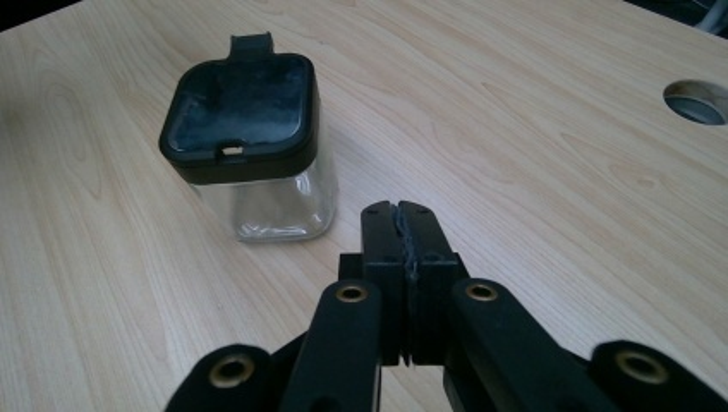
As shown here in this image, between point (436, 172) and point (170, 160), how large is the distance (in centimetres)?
16.8

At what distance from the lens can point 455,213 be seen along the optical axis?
0.244 meters

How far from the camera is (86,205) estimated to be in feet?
0.893

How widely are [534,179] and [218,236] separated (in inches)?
8.53

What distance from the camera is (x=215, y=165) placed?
17.2cm

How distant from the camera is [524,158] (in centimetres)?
26.4

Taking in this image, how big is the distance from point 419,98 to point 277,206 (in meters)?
0.161

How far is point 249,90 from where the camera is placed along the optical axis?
0.623 feet

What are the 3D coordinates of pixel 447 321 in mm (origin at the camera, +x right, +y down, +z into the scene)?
(17, 23, 75)

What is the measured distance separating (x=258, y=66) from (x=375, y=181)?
0.107 metres

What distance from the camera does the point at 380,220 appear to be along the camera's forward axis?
0.099 meters

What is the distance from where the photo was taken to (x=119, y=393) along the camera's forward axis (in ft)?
0.654

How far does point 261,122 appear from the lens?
176 mm

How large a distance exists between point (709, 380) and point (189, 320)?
27.5cm

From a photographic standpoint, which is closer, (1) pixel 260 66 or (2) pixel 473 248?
(1) pixel 260 66

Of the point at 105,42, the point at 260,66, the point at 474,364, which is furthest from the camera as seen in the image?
the point at 105,42

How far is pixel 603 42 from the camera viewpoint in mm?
328

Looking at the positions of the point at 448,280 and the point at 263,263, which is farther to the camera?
the point at 263,263

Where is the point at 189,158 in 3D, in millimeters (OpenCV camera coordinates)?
(-79, -21, 169)

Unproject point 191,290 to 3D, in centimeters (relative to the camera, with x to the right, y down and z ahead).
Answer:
(-10.6, 5.3, 22.9)

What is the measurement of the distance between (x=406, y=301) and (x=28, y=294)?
0.898 feet

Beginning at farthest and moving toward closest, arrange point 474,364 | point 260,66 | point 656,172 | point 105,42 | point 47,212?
point 105,42
point 47,212
point 656,172
point 260,66
point 474,364

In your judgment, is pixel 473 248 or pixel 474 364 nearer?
pixel 474 364
